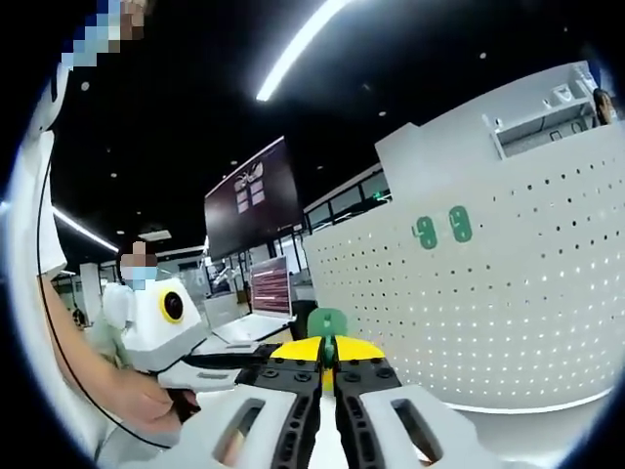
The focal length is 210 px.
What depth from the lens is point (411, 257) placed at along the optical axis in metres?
0.28

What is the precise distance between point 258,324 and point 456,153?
9.181ft

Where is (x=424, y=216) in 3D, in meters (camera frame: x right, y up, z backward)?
(0.135, 0.032, -0.257)

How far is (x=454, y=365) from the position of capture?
0.23 meters

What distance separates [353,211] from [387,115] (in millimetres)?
2363

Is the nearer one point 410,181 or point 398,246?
point 398,246

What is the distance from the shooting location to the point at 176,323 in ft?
0.40

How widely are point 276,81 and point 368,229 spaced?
67.53 inches

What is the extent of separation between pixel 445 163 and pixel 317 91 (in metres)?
1.83

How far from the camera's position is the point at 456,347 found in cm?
22.6

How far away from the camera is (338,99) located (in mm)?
2020

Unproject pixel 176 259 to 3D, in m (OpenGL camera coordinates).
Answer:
(-4.232, -0.544, -4.785)

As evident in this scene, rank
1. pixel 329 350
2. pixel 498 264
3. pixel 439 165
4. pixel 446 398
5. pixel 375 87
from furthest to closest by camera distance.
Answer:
pixel 439 165
pixel 375 87
pixel 446 398
pixel 498 264
pixel 329 350

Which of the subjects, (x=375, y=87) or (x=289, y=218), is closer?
(x=289, y=218)

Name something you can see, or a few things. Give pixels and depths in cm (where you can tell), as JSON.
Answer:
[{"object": "large screen", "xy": [251, 195], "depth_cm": 75.2}, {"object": "laptop", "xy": [264, 293], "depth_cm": 87.0}, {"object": "plate", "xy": [328, 322]}]

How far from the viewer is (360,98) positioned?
203.2 centimetres

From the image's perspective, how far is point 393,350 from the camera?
1.064 ft

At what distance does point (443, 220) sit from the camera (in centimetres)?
23.5
